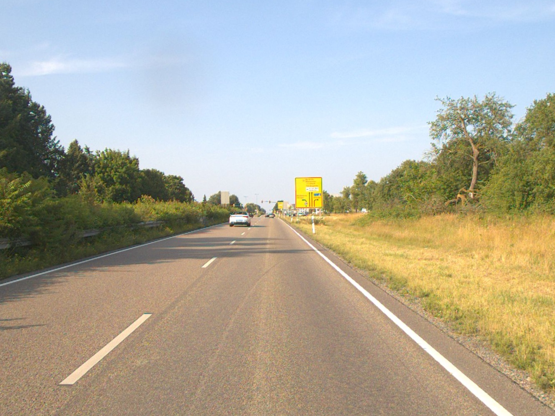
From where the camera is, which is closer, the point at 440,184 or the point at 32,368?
the point at 32,368

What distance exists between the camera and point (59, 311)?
10185 millimetres

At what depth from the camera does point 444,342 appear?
25.7ft

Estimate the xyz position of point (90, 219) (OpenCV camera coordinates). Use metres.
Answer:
(-6.51, 0.38, 23.61)

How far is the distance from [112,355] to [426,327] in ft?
13.5

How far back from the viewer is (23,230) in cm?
1740

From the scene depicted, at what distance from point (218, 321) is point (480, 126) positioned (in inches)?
2234

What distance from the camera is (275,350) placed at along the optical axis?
7.44m

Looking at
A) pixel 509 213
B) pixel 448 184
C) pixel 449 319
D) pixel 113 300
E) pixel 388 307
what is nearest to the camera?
pixel 449 319

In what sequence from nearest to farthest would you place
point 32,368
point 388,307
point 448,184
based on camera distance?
point 32,368
point 388,307
point 448,184

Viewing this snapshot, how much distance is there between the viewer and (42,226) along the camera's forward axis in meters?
19.2

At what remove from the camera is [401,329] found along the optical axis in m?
8.76

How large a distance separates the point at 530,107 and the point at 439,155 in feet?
45.9

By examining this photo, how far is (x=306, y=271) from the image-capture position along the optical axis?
16.9 metres

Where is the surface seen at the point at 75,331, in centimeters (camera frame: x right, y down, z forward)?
(-255, 148, 857)

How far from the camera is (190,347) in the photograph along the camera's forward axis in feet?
24.6

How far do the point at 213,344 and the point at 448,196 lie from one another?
186 feet

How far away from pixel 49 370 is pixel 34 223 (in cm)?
1273

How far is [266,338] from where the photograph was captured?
805 cm

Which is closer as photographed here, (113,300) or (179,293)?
(113,300)

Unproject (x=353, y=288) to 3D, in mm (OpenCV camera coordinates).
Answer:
(1477, 1495, 13082)

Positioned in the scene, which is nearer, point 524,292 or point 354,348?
point 354,348

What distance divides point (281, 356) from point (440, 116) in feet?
181
